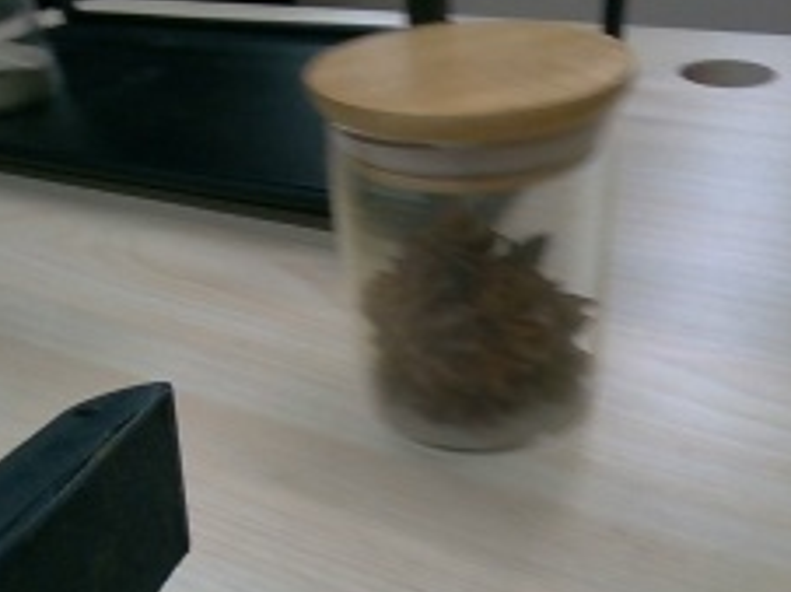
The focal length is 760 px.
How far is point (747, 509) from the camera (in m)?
0.169
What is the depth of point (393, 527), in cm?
17.1
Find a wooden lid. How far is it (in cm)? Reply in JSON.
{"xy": [446, 82], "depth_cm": 14.8}
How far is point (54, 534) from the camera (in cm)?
6.6
